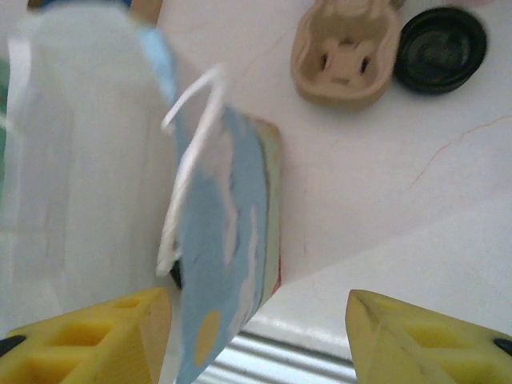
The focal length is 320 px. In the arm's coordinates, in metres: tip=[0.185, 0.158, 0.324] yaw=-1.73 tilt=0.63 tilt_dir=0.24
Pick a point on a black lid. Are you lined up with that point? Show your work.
Black lid: at (443, 42)
Where the gripper would land, going straight down: (324, 244)
Error right in the image ≈ 0.138 m
Error up in the image ≈ 0.232 m
Image right, in the arm's axes = (cos(yaw), sin(yaw)) = (cos(-1.73), sin(-1.73)) = (-0.159, -0.987)
Image up, in the arm's axes = (-sin(yaw), cos(yaw)) = (0.987, -0.159)
Move = error right × image right + error up × image up = 0.138 × (-0.159, -0.987) + 0.232 × (0.987, -0.159) = (0.207, -0.173) m
Target = tip + move = (0.185, 0.158) + (0.207, -0.173) = (0.392, -0.015) m
Length of the move = √(0.207² + (-0.173)²) = 0.270 m
Lined up (within 0.02 m)? 0.270 ≥ 0.02, so no
